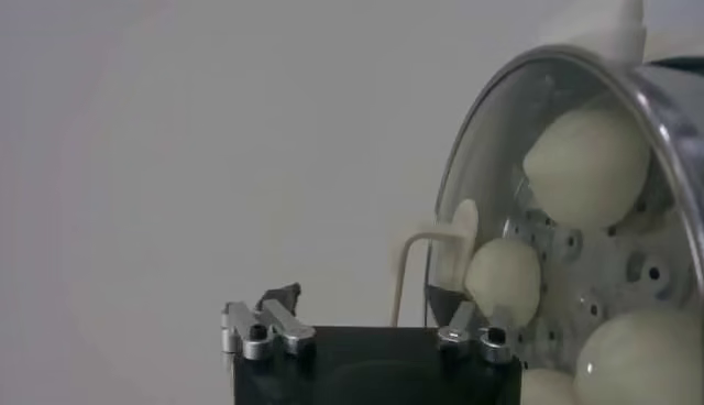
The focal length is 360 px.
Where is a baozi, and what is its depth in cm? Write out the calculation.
Pixel: (583, 154)
Opposite edges: (543, 132), (635, 201)
Size in pixels = sqrt((635 - 543)^2 + (201 - 132)^2) = 115 px
Real size ≈ 6.7 cm
Depth = focal length * real size / size in pixels = 360 * 6.7 / 115 = 21.0 cm
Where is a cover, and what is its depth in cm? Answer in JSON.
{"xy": [484, 154], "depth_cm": 29.7}
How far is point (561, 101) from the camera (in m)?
0.242
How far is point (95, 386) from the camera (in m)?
0.546
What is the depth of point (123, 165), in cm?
48.9
